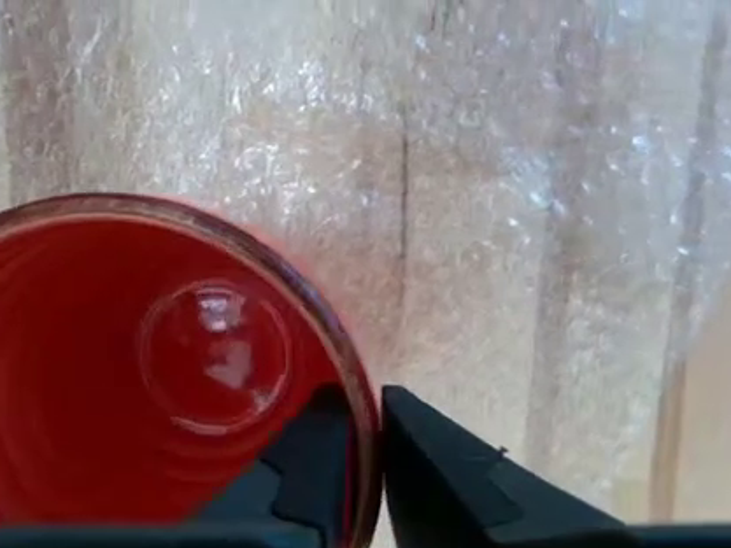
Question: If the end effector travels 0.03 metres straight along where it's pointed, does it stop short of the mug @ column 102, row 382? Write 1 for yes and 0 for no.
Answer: 1

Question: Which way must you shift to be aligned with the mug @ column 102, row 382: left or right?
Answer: left

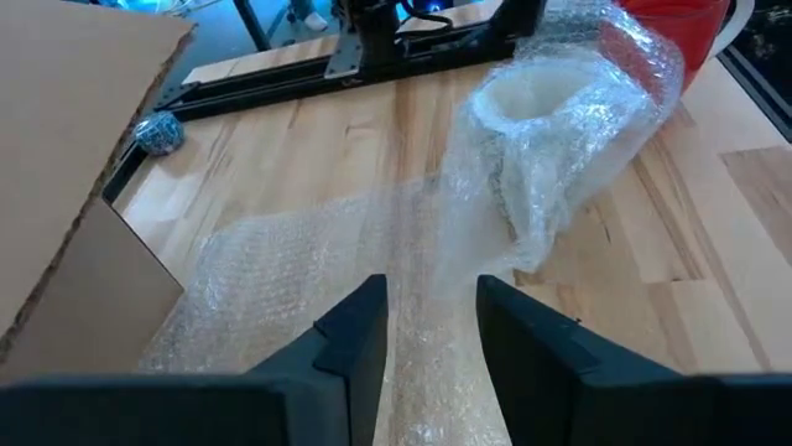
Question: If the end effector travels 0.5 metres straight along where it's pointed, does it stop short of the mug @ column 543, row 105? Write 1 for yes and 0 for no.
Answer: 0

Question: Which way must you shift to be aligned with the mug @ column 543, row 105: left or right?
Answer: right

